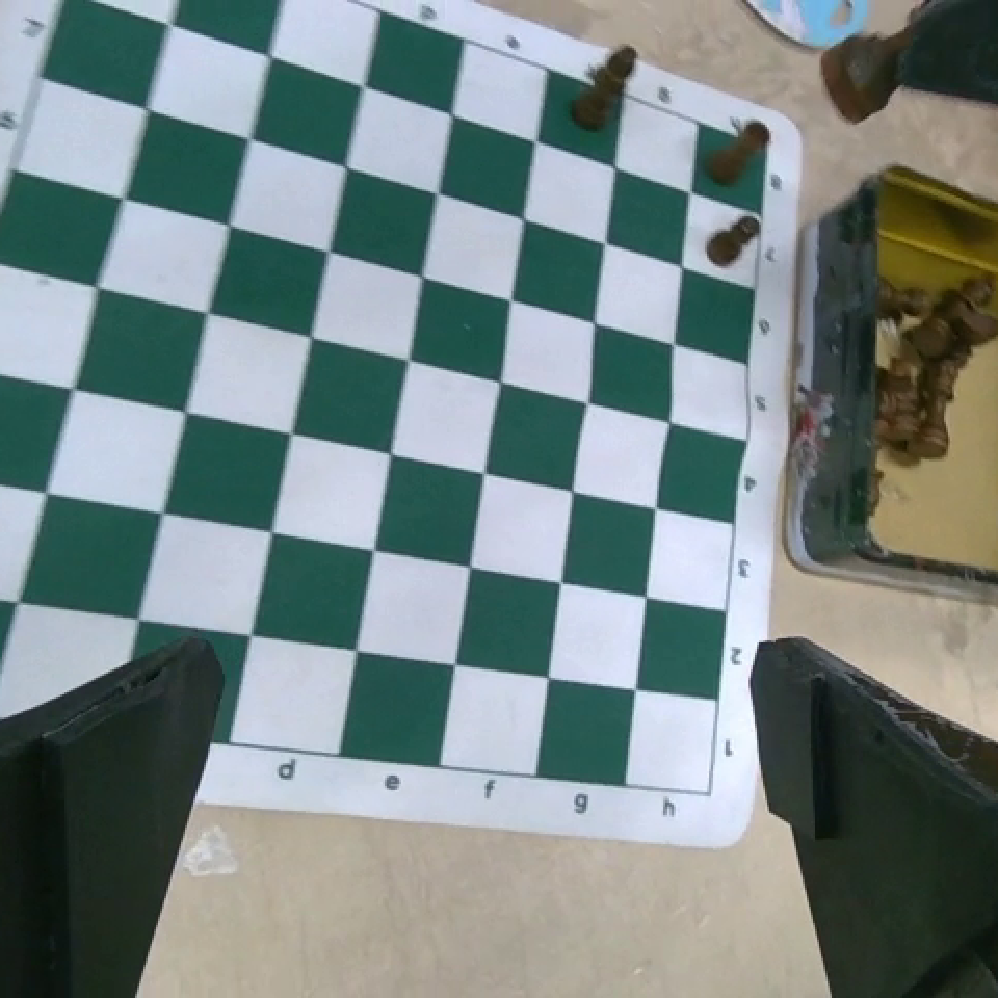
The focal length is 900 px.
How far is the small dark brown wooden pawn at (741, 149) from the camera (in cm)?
38.8
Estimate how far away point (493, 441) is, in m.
0.351
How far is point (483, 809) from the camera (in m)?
0.328
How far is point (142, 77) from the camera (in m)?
0.328
